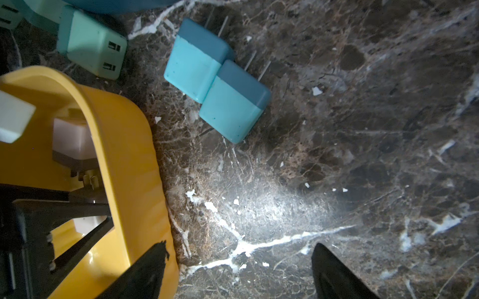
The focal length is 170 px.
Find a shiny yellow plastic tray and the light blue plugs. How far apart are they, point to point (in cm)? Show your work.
Shiny yellow plastic tray: pixel (121, 144), depth ≈ 11.9 cm
Light blue plugs: pixel (193, 68), depth ≈ 12.7 cm
Difference across the image ≈ 7.3 cm
Depth difference = 12.7 − 11.9 = 0.8 cm
Distance = √(difference across the image² + depth difference²) = √(7.3² + 0.8²) = 7.3 cm
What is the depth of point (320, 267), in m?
0.084
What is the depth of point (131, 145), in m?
0.130
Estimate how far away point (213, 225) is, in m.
0.177
